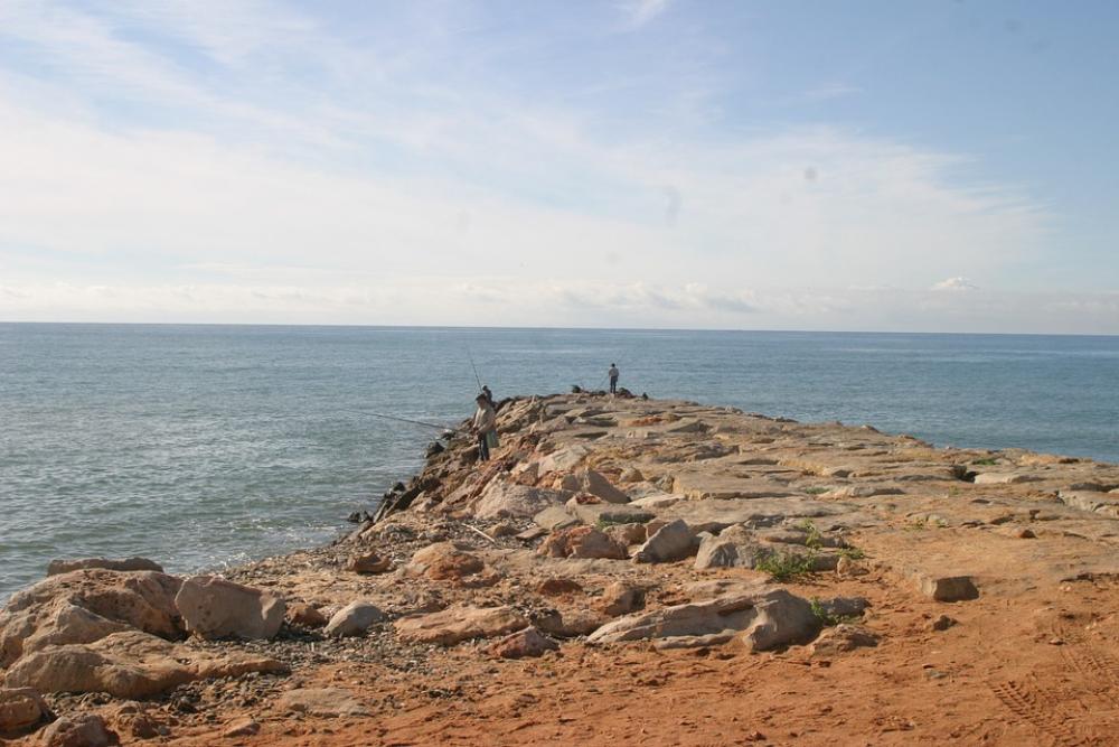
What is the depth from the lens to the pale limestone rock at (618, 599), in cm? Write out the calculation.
Edge pixels: (597, 602), (645, 602)
Actual size parallel to the image plane: about 35.3 cm
Size in pixels = 645 - 597 = 48 px
Focal length: about 990 px
Distance from the camera = focal length * actual size / size in pixels = 990 * 35.3 / 48 = 728.1 cm
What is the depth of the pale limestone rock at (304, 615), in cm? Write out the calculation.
Edge pixels: (286, 613), (327, 619)
Actual size parallel to the image plane: about 30.7 cm
Size in pixels = sqrt((327 - 286)^2 + (619 - 613)^2) = 41 px
Distance from the camera = focal length * actual size / size in pixels = 990 * 30.7 / 41 = 741.3 cm
